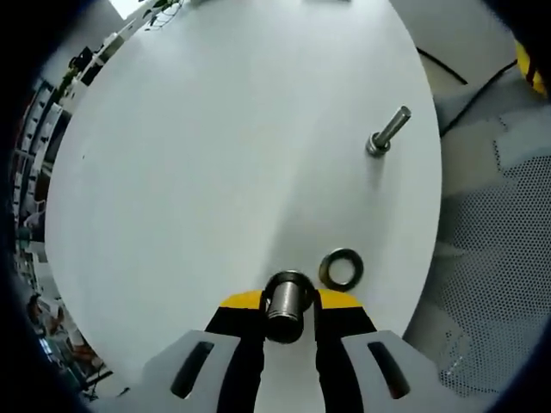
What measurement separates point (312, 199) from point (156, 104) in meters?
0.252

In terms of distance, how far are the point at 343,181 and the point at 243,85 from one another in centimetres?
15.4

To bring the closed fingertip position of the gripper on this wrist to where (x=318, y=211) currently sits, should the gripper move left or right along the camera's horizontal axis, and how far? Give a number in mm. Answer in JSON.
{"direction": "right", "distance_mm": 29}

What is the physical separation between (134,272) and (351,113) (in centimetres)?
30.0

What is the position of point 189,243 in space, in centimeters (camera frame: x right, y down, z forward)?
(-8.9, 3.1, 15.1)

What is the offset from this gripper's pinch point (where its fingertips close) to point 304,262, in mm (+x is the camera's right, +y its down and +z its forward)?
(17, -7, 19)

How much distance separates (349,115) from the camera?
15.6 centimetres

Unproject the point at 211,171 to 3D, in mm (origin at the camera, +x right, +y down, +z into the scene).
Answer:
(-69, -35, 157)

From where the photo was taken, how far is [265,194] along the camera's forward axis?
0.152m

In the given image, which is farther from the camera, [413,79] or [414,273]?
[413,79]

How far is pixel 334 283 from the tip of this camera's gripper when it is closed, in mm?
45

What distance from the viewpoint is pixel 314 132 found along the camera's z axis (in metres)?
0.156

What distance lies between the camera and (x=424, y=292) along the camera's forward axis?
0.455 ft

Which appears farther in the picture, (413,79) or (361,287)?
(413,79)

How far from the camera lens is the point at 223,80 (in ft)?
0.564

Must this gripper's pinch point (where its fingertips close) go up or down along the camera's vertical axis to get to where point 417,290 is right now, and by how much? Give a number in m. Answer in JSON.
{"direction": "down", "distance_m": 0.030}

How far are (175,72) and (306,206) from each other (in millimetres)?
289

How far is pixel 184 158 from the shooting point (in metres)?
0.161

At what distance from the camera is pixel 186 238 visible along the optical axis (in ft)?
0.497

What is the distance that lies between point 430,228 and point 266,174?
16.8 centimetres

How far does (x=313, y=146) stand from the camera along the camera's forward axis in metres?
0.154

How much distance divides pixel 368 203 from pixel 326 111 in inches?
3.83

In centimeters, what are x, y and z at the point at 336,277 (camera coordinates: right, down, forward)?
(4.2, 5.6, 14.0)

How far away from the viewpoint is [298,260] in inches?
5.68
